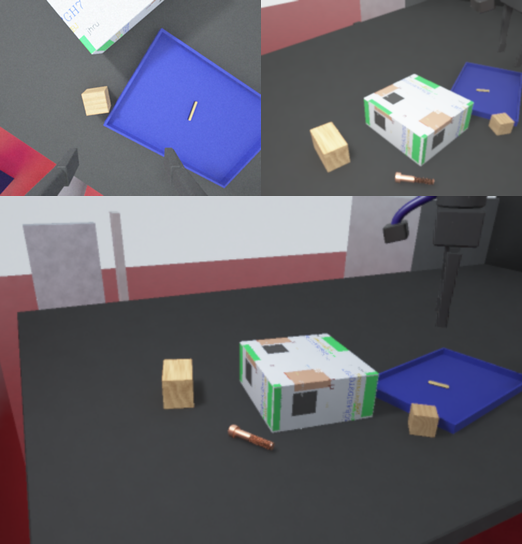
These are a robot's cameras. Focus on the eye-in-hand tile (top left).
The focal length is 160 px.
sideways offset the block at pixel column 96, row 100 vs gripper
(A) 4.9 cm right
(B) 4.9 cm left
B
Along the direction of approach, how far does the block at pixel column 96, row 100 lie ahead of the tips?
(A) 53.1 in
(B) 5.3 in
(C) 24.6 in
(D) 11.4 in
B
